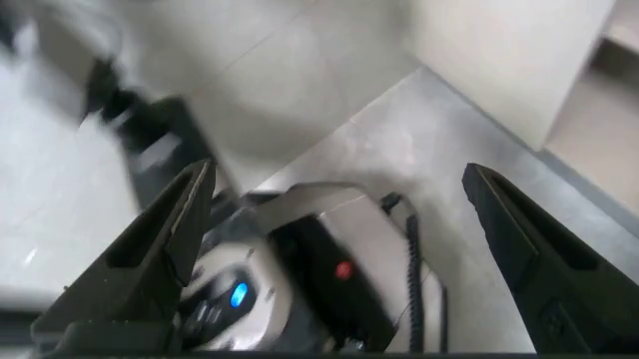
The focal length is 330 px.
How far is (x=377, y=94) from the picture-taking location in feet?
3.237

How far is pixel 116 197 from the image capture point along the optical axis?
76.7cm

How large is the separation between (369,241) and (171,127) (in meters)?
0.385

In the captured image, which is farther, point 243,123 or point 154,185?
point 243,123

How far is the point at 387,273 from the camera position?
1.785ft

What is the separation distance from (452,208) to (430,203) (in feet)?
0.172

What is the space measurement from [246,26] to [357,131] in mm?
443

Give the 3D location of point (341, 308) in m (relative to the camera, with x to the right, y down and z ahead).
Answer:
(0.043, 0.226, 0.562)

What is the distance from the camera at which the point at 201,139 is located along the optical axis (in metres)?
0.516

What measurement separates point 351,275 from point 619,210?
564 millimetres

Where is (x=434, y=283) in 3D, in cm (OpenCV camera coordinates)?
(18.9, 17.0, 52.2)

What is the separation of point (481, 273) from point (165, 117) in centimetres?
70.8

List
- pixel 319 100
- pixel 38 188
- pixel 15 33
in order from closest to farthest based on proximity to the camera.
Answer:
pixel 15 33
pixel 38 188
pixel 319 100

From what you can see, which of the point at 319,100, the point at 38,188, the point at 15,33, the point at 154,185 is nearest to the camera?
the point at 15,33

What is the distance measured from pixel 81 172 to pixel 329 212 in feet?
1.723

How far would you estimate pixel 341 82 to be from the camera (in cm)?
88.5

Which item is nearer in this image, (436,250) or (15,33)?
(15,33)

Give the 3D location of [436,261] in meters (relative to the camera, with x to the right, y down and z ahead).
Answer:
(0.278, 0.195, 0.758)

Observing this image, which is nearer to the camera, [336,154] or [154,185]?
[154,185]

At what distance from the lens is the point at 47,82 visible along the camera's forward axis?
353 millimetres

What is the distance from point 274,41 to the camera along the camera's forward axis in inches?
27.98

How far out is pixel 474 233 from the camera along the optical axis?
2.475 ft

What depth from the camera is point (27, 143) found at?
0.582 metres
